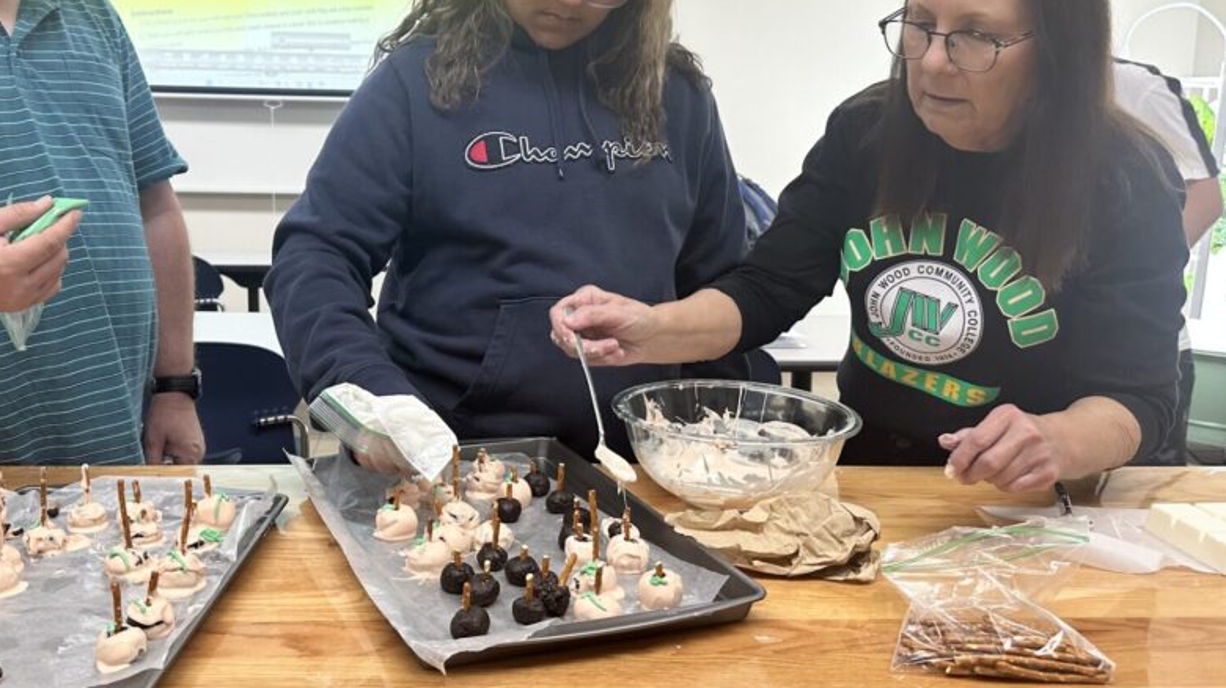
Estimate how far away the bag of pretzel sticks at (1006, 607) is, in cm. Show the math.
Opposite edges: (893, 663), (1113, 663)
True size ≈ 21.6 cm
Size in pixels = 1113 - 893 = 220 px
Focal length ≈ 1100 px
Distance = focal length · true size / size in pixels = 1100 · 21.6 / 220 = 108.0 cm
